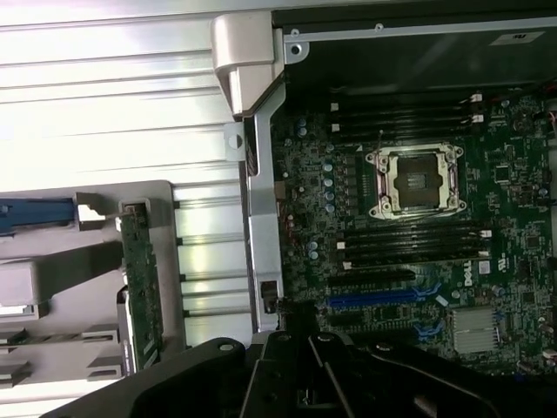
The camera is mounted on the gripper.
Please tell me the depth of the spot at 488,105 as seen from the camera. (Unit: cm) The depth is 34.8 centimeters.
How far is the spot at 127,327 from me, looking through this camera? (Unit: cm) Somewhere near 29.0 centimeters.
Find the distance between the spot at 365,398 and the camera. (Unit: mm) Its depth is about 75 millimeters.
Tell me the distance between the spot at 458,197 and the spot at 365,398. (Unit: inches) Best guess: 12.9 inches.
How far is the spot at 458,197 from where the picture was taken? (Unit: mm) Looks like 350 millimeters.
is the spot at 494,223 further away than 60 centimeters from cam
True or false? False
